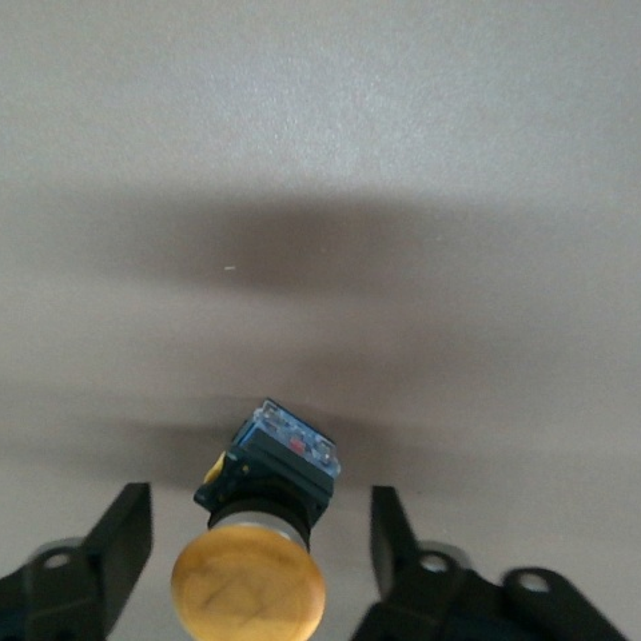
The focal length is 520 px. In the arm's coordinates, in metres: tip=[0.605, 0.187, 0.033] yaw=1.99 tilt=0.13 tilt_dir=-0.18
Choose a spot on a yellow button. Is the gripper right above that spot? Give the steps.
Yellow button: at (249, 582)
Where the gripper would land: (264, 510)
Error right in the picture ≈ 0.002 m
Error up in the picture ≈ 0.006 m (measured parallel to the ground, though from here the point appears below the landing spot)
Picture right, in the arm's axes = (cos(yaw), sin(yaw)) = (cos(1.99), sin(1.99)) = (-0.407, 0.913)
Picture up, in the arm's axes = (-sin(yaw), cos(yaw)) = (-0.913, -0.407)
Move = error right × picture right + error up × picture up = 0.002 × (-0.407, 0.913) + 0.006 × (-0.913, -0.407) = (-0.006, -0.001) m
Goal = tip + move = (0.605, 0.187) + (-0.006, -0.001) = (0.599, 0.186) m
Distance to move = √((-0.006)² + (-0.001)²) = 0.006 m
Lined up (within 0.02 m)? 0.006 < 0.02, so yes
